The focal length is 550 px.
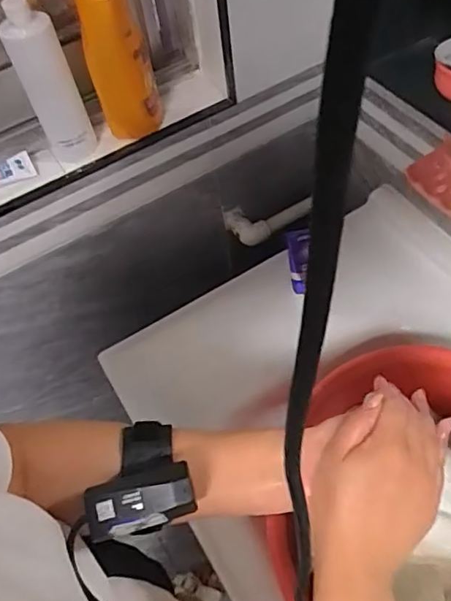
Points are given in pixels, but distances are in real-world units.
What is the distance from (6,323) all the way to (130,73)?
1.417ft

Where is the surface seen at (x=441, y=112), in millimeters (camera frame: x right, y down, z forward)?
(232, -201, 579)

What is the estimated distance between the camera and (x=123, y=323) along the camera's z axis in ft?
3.380

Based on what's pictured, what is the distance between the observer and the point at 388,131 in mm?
826

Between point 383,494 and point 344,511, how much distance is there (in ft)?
0.094

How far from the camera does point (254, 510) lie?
407mm

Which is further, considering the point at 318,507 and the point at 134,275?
the point at 134,275

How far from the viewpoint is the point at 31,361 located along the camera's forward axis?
38.37 inches

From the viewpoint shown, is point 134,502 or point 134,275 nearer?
point 134,502

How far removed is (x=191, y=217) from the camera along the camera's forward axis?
0.948 meters

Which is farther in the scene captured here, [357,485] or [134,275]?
[134,275]

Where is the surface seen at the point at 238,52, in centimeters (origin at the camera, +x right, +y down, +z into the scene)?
(2.3, -42.8, 93.3)

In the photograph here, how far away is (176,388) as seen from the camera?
2.506 ft

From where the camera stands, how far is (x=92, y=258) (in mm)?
872

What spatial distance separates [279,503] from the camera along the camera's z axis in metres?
0.406

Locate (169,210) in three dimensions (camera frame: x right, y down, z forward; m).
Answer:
(-0.092, -0.149, 0.910)

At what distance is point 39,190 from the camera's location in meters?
0.747

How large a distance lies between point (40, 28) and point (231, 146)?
0.338m

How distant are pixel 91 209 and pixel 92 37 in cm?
23.0

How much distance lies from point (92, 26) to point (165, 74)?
22.4 cm

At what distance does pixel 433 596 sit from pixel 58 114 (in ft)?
2.421

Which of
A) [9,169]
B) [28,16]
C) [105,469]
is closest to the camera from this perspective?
[105,469]

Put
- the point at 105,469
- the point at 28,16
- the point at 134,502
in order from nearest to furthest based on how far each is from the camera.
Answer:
1. the point at 134,502
2. the point at 105,469
3. the point at 28,16
